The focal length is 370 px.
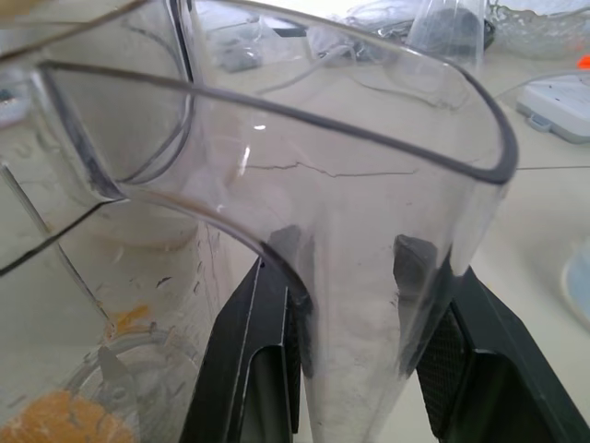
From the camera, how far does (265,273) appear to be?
7.4 centimetres

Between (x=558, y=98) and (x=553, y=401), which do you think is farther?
(x=558, y=98)

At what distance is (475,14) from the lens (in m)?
0.49

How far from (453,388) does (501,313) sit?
0.054ft

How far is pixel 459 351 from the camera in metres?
0.06

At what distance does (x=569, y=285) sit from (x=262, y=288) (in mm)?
241

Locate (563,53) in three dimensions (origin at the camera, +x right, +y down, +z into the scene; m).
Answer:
(0.379, -0.235, 0.514)

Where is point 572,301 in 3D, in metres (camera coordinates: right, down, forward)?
(0.169, 0.049, 0.222)

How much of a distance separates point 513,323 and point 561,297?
0.20 m

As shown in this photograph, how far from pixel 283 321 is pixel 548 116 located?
0.41 m

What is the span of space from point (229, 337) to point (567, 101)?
442mm

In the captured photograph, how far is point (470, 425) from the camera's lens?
6.4 cm

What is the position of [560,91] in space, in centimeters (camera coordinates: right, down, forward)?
(28.0, -13.6, 38.4)

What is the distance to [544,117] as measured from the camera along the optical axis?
1.182 feet

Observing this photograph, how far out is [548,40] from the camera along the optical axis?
51.1 centimetres

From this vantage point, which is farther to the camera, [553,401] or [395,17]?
[395,17]

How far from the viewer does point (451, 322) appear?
0.07 m

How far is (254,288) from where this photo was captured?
71 millimetres

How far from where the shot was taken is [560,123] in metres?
0.35
